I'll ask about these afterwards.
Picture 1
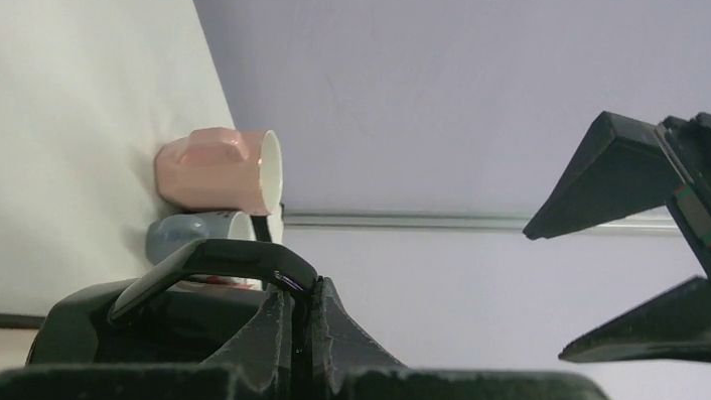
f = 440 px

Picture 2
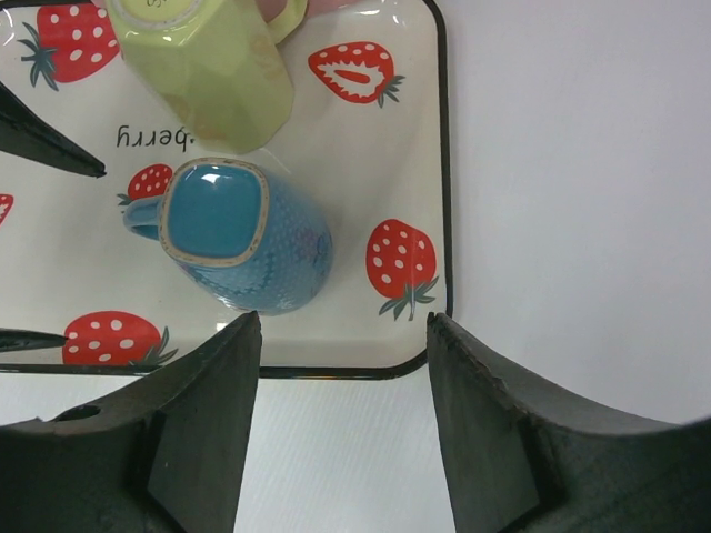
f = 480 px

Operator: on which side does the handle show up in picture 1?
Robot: left
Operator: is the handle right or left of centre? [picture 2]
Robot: left
